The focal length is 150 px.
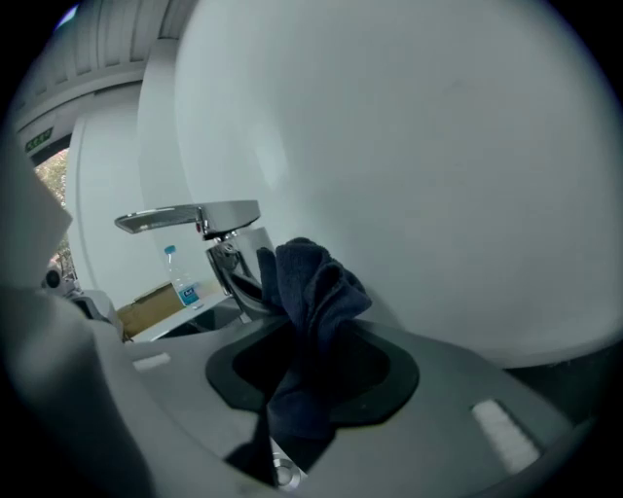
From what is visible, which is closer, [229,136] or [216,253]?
[216,253]

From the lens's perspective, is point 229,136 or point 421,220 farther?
point 229,136

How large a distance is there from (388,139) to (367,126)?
0.054 feet

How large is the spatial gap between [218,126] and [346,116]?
24.2 centimetres

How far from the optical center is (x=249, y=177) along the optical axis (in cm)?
17.6

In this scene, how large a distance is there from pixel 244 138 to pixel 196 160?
0.298 m

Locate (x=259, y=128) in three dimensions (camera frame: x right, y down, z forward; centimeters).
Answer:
(-5.9, -13.1, 13.2)

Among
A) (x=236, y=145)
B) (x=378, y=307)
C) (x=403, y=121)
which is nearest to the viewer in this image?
(x=403, y=121)

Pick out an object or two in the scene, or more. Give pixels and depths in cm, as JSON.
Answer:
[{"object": "dark blue cloth", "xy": [310, 283], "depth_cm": 9.4}, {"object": "chrome faucet", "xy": [223, 222], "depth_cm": 9.1}]

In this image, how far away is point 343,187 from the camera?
0.104 metres

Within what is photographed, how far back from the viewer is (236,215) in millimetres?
96

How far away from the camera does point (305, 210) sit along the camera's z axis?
13.7 cm

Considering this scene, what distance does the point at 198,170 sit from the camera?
31.9 centimetres

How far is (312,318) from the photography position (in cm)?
8.7

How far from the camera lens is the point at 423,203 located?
73 mm

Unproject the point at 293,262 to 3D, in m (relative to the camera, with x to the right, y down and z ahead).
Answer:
(-0.013, 0.011, 0.098)

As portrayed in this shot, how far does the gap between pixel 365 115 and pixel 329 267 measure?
102 millimetres

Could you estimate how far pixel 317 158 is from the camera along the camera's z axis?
10.7 cm
